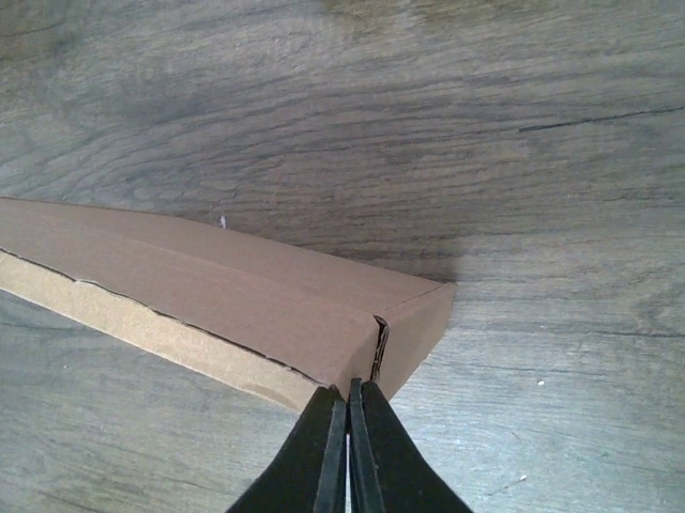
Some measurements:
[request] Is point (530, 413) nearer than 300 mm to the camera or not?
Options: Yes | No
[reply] Yes
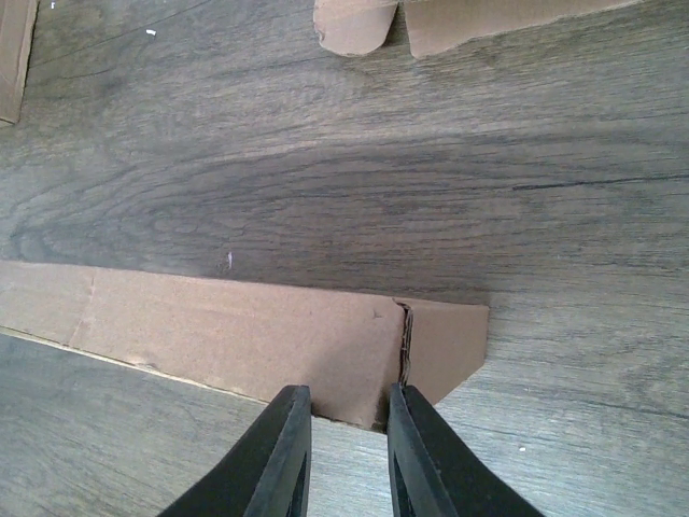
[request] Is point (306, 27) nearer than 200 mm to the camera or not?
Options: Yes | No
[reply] No
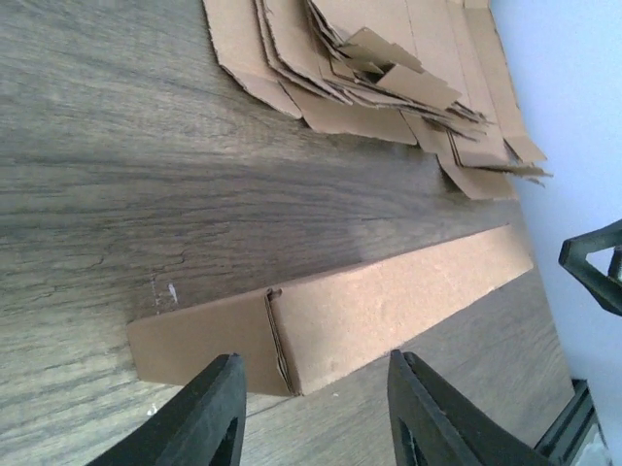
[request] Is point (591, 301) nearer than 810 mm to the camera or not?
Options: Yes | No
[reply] Yes
